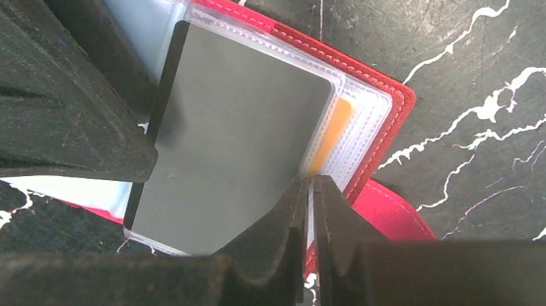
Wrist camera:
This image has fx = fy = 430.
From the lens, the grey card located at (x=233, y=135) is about 5.6 inches away.
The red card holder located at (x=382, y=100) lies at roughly 5.9 inches from the camera.
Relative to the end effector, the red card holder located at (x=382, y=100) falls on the right.
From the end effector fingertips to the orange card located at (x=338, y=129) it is 0.8 inches.
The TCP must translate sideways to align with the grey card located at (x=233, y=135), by 1.0 inches to the left.
